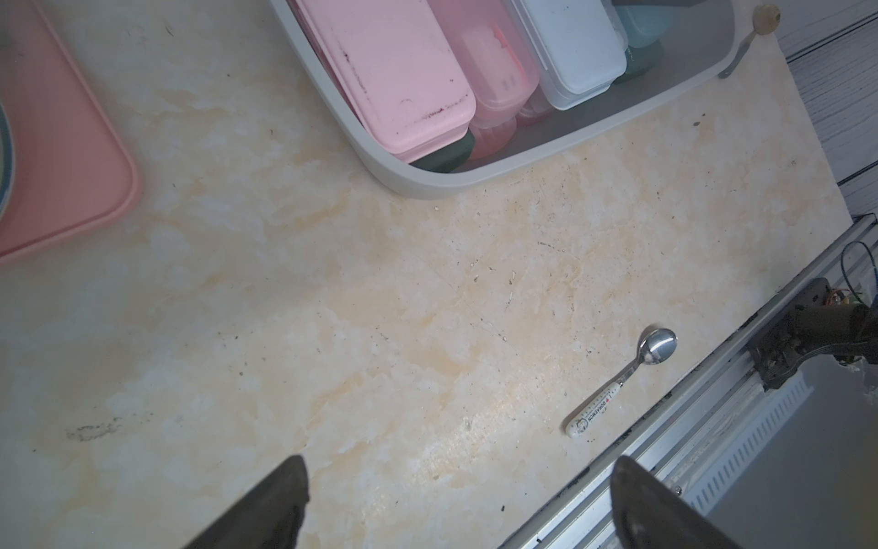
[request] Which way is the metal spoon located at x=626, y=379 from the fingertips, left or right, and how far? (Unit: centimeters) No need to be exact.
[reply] 20 centimeters right
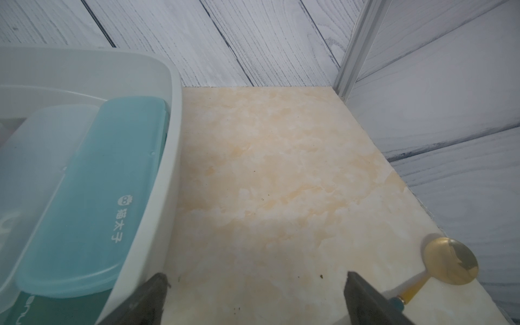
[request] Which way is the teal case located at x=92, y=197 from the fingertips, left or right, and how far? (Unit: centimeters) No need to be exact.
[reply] 13 centimeters left
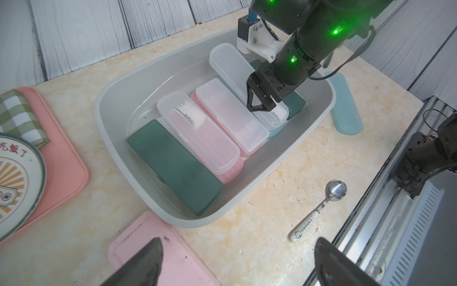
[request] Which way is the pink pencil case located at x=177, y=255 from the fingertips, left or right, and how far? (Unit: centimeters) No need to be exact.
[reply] 9 centimeters left
